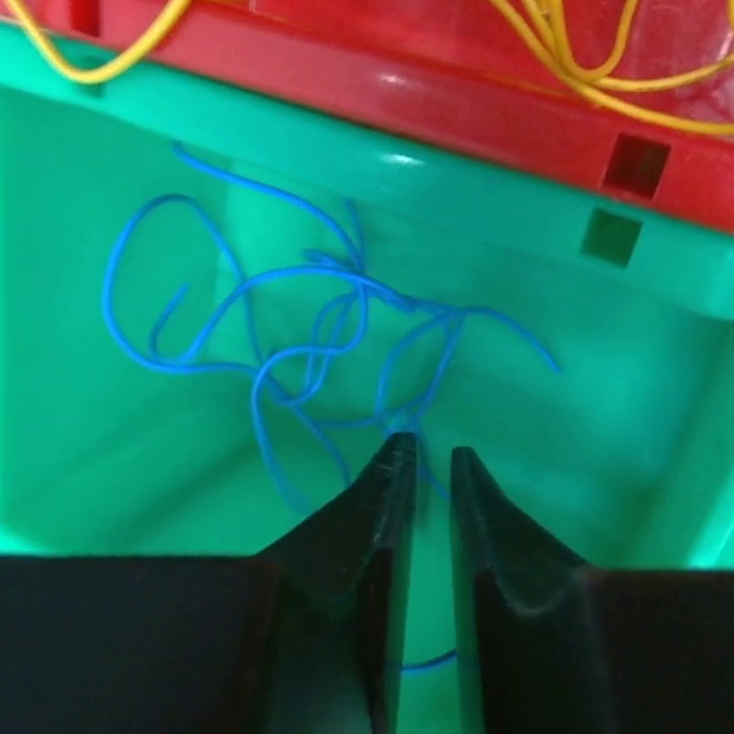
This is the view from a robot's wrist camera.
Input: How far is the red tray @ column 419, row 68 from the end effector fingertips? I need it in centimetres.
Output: 8.5 centimeters
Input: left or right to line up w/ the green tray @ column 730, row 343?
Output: right
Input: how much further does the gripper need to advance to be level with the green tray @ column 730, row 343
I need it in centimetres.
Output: 2.3 centimeters
